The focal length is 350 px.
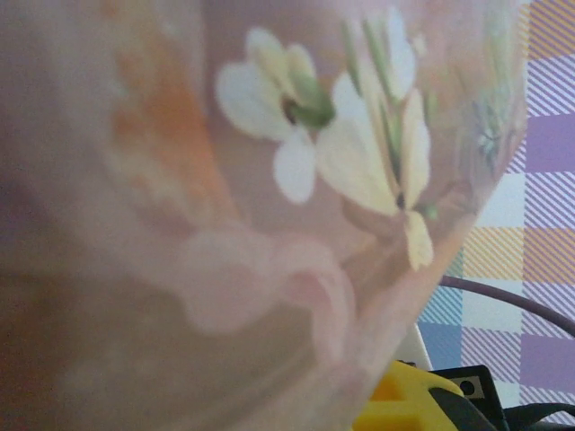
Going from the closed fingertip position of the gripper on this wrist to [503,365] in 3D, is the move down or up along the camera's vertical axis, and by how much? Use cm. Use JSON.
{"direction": "down", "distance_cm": 21.5}

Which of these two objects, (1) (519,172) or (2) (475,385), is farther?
(1) (519,172)

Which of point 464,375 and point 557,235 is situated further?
point 557,235

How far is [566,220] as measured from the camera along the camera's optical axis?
21.35 inches

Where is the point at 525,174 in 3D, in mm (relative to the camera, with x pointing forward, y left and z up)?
(561, -390, 68)

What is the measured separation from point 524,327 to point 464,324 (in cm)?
8.7

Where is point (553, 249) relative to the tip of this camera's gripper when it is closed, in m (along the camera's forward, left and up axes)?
(0.458, -0.428, -0.016)

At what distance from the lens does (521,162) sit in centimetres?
56.3

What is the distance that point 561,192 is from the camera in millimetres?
543

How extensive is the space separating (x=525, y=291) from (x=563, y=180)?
0.605 ft

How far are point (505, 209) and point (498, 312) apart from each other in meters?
0.17

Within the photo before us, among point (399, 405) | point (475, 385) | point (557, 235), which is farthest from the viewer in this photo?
point (557, 235)

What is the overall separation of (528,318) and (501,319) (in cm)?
3.8

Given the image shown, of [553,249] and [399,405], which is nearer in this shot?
[399,405]

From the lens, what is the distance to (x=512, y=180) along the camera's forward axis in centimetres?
56.9

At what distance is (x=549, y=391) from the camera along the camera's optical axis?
0.56 metres

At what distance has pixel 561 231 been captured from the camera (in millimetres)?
546

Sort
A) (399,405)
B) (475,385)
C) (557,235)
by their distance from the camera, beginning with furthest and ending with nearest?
1. (557,235)
2. (475,385)
3. (399,405)

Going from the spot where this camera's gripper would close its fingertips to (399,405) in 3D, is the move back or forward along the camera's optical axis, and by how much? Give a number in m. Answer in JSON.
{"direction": "back", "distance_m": 0.034}

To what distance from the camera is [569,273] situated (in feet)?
1.79

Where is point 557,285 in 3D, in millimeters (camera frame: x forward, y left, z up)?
(551, -435, -108)

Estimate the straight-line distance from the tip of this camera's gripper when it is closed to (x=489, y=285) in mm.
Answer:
614

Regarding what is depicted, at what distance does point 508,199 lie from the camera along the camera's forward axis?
57.3 centimetres

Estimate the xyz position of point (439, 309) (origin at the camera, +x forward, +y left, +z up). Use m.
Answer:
(0.624, -0.280, -0.165)

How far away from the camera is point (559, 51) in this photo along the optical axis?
1.756ft

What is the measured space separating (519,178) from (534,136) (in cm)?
6.9
